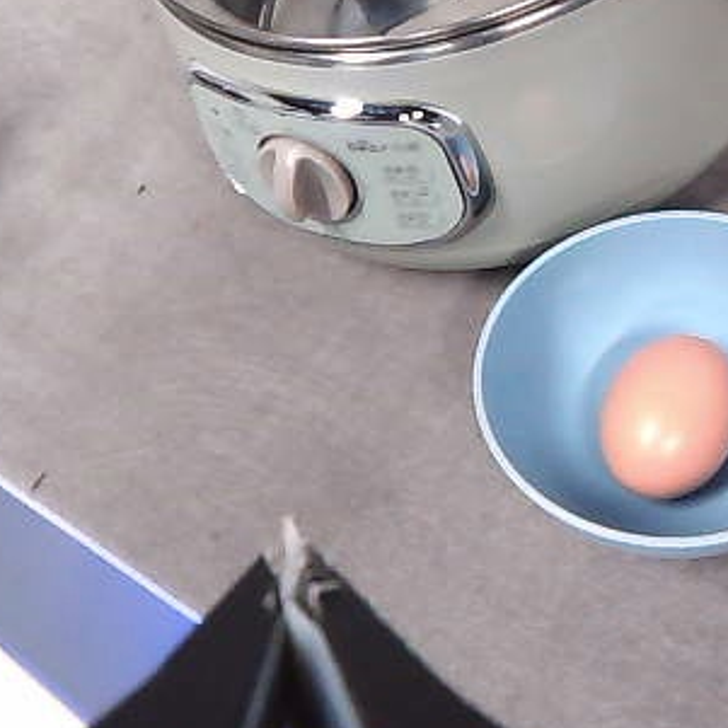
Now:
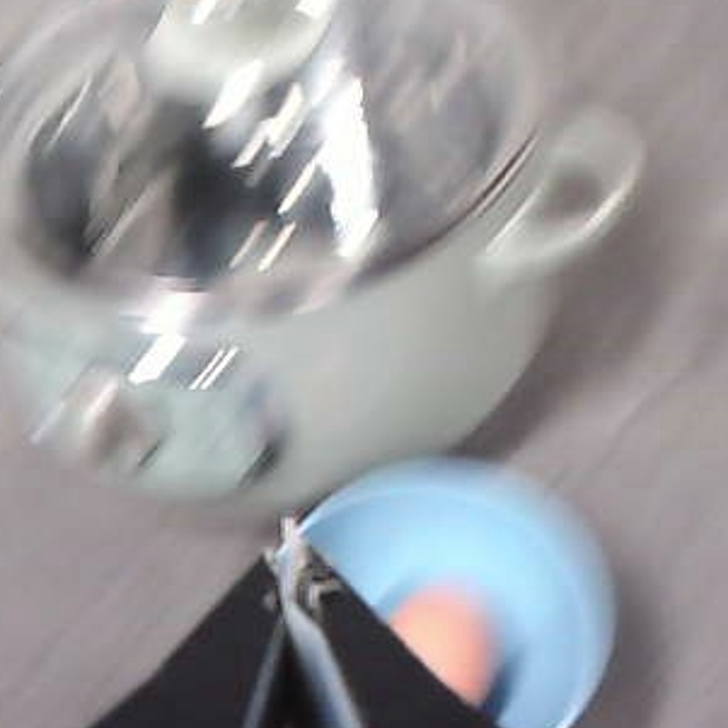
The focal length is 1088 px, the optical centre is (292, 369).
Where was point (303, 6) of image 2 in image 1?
out of view
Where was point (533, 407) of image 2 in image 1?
out of view
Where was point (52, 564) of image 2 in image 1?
[253, 334]
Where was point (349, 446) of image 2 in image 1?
[566, 190]
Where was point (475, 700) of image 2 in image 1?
[717, 456]
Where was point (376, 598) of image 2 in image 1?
[599, 354]
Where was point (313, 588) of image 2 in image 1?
on the gripper
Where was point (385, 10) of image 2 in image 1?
out of view
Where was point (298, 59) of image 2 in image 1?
out of view
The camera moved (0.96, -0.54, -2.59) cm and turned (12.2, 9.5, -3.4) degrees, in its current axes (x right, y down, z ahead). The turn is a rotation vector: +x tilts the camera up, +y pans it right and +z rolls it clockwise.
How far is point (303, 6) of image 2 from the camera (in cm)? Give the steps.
In image 1: out of view, so can't triangulate
Depth by eye ~ 40.6 cm
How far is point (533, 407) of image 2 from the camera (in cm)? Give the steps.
In image 1: out of view, so can't triangulate
Depth by eye ~ 48.9 cm
